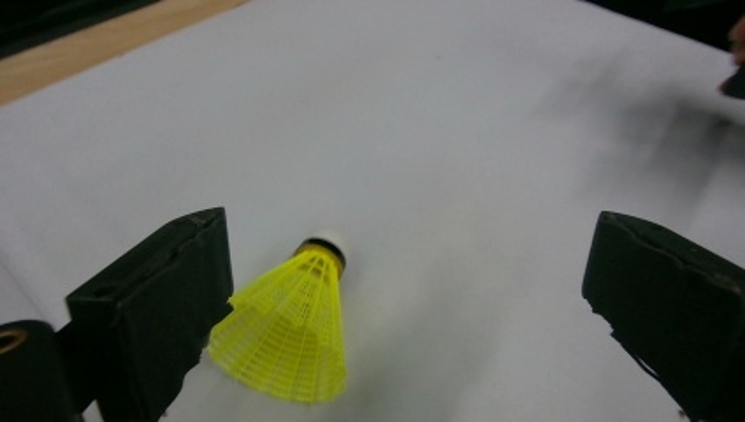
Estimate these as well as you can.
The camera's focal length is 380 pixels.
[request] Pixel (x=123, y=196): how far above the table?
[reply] 0.0 cm
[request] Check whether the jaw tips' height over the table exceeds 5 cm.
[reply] Yes
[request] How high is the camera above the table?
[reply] 19.4 cm
